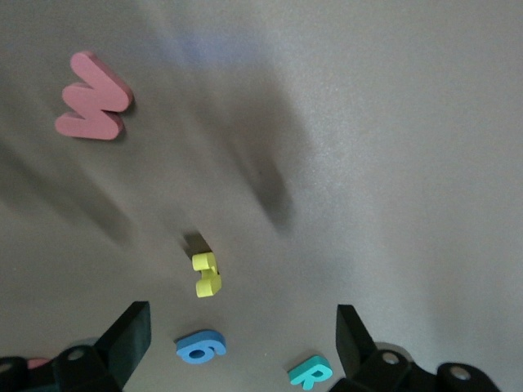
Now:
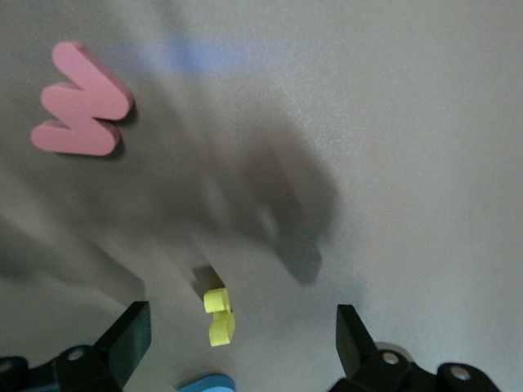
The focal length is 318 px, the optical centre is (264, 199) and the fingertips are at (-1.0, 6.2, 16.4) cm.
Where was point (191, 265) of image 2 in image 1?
[182, 232]
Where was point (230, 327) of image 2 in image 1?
[216, 284]
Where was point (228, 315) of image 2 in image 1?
[214, 274]
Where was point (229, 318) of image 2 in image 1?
[214, 277]
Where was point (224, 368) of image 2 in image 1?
[213, 323]
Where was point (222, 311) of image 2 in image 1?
[208, 270]
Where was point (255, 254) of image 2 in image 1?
[239, 223]
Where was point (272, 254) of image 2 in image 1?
[255, 224]
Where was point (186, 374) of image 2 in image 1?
[181, 326]
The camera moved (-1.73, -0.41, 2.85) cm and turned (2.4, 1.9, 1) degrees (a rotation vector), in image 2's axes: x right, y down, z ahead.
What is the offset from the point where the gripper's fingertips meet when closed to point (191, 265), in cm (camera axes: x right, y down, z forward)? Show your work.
Match in image 1: (182, 232)
Lens distortion: small
Without the rotation = (182, 232) rotated by (-2.4, -1.9, -1) degrees = (171, 247)
Parallax in x = 171 - 191 = -20 px
Pixels from centre = 171 - 264 = -93 px
Depth = (focal length * move right - pixels from centre * move ahead) / parallax = (318 * (-1.73) - (-93) * 2.85) / (-20) = (-550.14 - (-265.05)) / (-20) = -285.09 / (-20) = 14.3 cm
Right of the camera = (x - centre x) * depth / focal length = (191 - 264) * 14.3 / 318 = -3.3 cm
Down from the camera = (y - centre y) * depth / focal length = (265 - 199) * 14.3 / 318 = 3.0 cm
Offset = (right, down, depth) - fingertips = (-3.3, 3.0, 14.3) - (-1.0, 6.2, 16.4) = (-2.3, -3.2, -2.1) cm
Would the fingertips close on that exact spot? no
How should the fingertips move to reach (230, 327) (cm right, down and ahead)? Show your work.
Match in image 1: (216, 284)
Lens distortion: small
Without the rotation = (216, 284) rotated by (-2.4, -1.9, -1) degrees = (206, 300)
Parallax in y = 300 - 327 = -27 px
Pixels from centre = 300 - 199 = 101 px
Depth = (focal length * move down - pixels from centre * move ahead) / parallax = (318 * (-0.41) - 101 * 2.85) / (-27) = (-130.38 - 287.85) / (-27) = -418.23 / (-27) = 15.5 cm
Right of the camera = (x - centre x) * depth / focal length = (230 - 264) * 15.5 / 318 = -1.7 cm
Down from the camera = (y - centre y) * depth / focal length = (327 - 199) * 15.5 / 318 = 6.2 cm
Offset = (right, down, depth) - fingertips = (-1.7, 6.2, 15.5) - (-1.0, 6.2, 16.4) = (-0.7, 0.0, -0.9) cm
Would the fingertips close on that exact spot? yes
